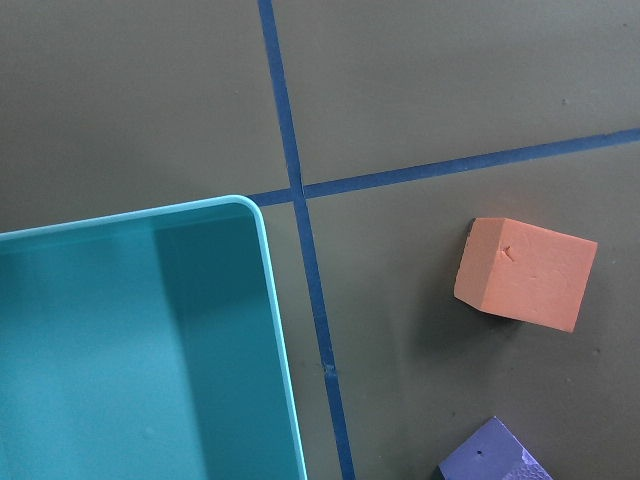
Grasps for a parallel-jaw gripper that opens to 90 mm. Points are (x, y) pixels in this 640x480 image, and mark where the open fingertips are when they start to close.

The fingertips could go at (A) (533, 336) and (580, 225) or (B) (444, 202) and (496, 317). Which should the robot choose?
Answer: A

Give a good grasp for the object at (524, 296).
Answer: [[503, 328], [533, 210]]

